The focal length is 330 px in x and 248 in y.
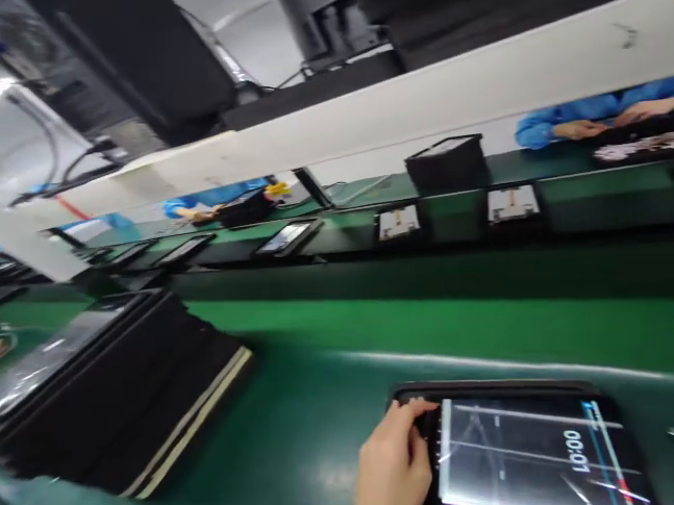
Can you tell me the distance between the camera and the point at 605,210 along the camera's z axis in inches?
22.07

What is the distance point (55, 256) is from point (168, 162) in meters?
0.45

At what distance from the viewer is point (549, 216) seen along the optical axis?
62.1 cm

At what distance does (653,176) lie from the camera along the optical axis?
579mm

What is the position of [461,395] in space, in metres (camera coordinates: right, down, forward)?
(0.156, 0.233, 0.413)

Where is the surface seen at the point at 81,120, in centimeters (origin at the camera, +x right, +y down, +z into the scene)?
(-45.9, -32.5, 64.9)

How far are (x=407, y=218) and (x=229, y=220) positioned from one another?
3.071 feet

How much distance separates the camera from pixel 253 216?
60.07 inches

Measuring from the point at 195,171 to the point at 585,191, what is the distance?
76.8 cm

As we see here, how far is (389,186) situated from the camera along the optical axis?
117.9 cm

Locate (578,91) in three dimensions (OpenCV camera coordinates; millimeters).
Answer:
(124, -110, 136)

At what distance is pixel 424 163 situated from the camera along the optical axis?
92.0cm

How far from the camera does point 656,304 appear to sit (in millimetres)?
376

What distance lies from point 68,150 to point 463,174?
857 millimetres

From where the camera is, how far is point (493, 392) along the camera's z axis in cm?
39.7

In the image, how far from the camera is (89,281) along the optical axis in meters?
0.70
